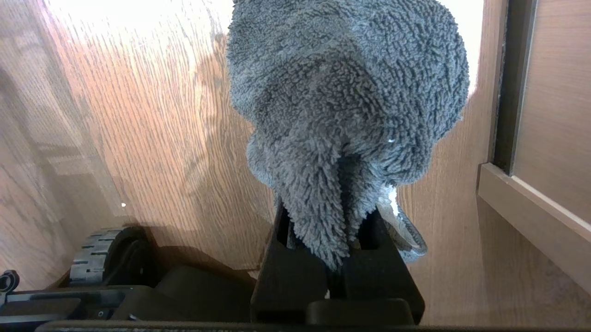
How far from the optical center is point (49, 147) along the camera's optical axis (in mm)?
481

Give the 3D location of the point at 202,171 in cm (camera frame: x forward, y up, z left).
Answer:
(49.4, -1.1, 15.2)

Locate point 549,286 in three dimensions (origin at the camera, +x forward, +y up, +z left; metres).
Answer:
(0.614, -0.259, -0.543)

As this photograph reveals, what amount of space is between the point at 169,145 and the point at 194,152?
0.041 metres

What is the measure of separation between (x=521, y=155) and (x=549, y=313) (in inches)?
19.16

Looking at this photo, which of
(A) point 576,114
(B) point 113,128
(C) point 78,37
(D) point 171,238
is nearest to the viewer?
(A) point 576,114

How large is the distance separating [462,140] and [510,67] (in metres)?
0.122

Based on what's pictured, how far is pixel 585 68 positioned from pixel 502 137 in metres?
0.181

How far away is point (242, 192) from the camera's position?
20.01 inches

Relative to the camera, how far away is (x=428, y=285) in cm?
60.5

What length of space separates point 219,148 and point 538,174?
0.450 meters

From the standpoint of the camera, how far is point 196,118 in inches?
18.08

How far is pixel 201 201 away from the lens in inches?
20.33

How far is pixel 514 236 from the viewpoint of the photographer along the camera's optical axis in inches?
22.21

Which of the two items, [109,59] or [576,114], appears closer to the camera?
[576,114]

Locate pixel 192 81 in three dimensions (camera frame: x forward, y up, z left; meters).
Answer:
(0.438, 0.124, 0.149)

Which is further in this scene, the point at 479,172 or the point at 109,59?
the point at 479,172

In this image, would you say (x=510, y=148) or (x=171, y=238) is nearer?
(x=510, y=148)

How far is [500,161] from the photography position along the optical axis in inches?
18.38

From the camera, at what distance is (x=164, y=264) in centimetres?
57.0

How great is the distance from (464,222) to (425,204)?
9.5 centimetres

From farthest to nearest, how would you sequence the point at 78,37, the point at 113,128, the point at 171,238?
the point at 171,238, the point at 113,128, the point at 78,37

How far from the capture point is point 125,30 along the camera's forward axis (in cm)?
41.2
